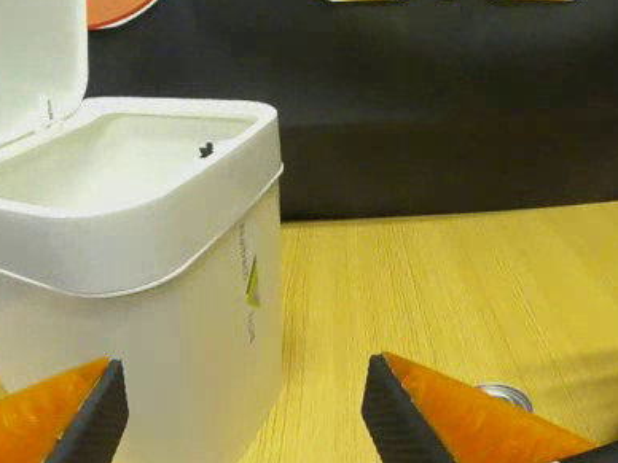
How far from the camera would you say the spot at column 453, row 298 is? Answer in a sentence.
=> The spot at column 453, row 298 sits about 21.9 inches away.
How far from the camera would you say the spot at column 214, row 204 is? Answer in a sentence.
=> The spot at column 214, row 204 sits about 9.6 inches away.
How far from the camera would you say the spot at column 359, row 81 is? Answer in a sentence.
=> The spot at column 359, row 81 sits about 22.5 inches away.
How far from the camera would you say the spot at column 325, row 123 is? Answer in a sentence.
=> The spot at column 325, row 123 sits about 23.6 inches away.
How far from the camera would you say the spot at column 196, row 46 is? Answer in a sentence.
=> The spot at column 196, row 46 sits about 21.5 inches away.
